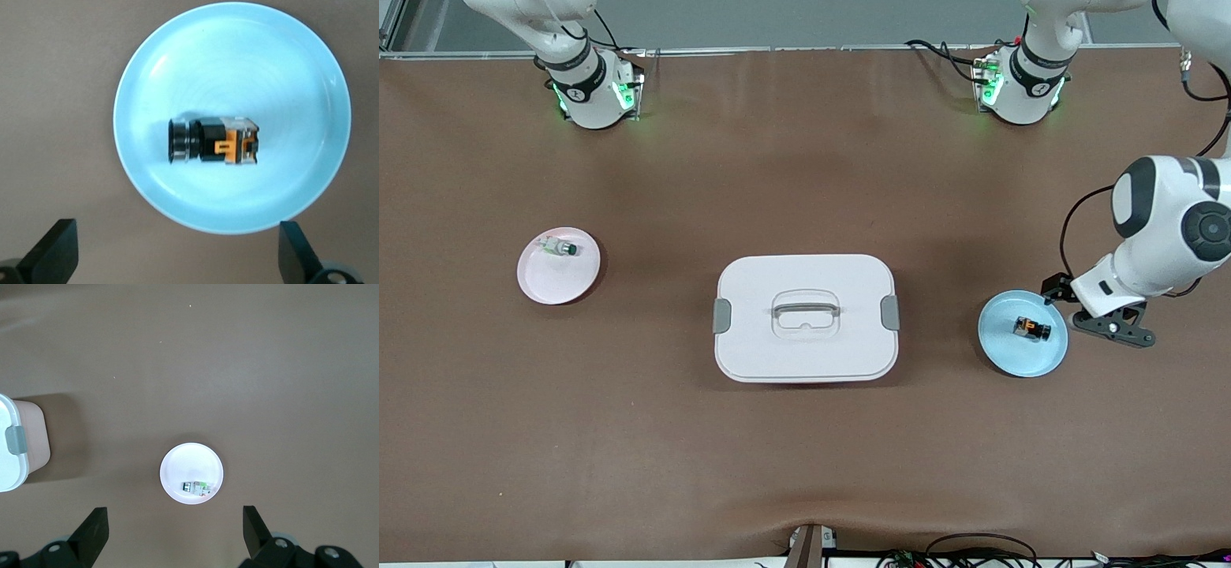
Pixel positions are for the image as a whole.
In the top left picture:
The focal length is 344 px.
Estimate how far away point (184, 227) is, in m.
0.31
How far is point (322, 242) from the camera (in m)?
0.31
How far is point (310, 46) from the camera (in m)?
0.26
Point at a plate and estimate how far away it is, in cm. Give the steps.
Position in the image: (285, 61)
Edges: (113, 118), (351, 118)
Size in the image = 351 - 113 = 238 px
Real size ≈ 18.6 cm
Distance = focal length * real size / size in the image = 344 * 18.6 / 238 = 26.9 cm
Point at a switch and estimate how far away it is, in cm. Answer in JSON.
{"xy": [215, 141], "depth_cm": 24.9}
